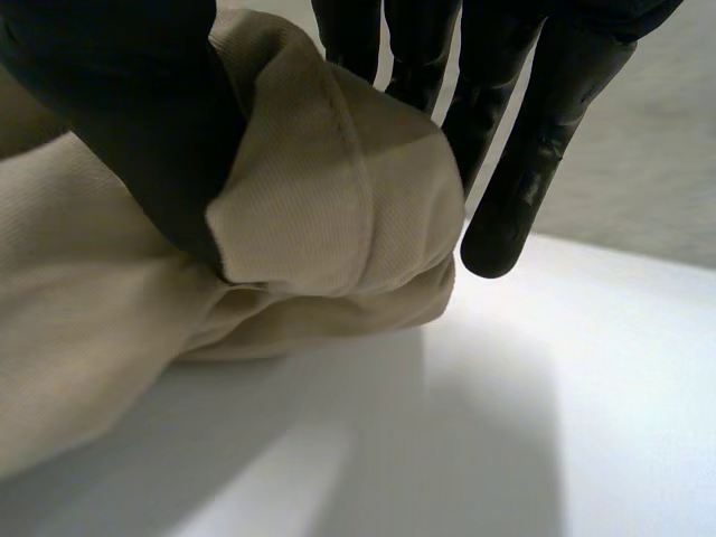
Q1. which is nearer, pixel (x=600, y=257) or pixel (x=636, y=336)
A: pixel (x=636, y=336)
B: pixel (x=600, y=257)
A1. A

Q2. How far away from the viewer does pixel (x=585, y=382) sit?
A: 359 millimeters
B: 216 millimeters
A2. B

Q3. What's the camera's distance to pixel (x=680, y=154)?
A: 1194 millimeters
B: 747 millimeters
C: 468 millimeters
D: 293 millimeters
A3. C

Q4. Tell me how far it is between pixel (x=636, y=336) and pixel (x=680, y=154).
A: 308 millimeters
B: 166 millimeters
A4. A

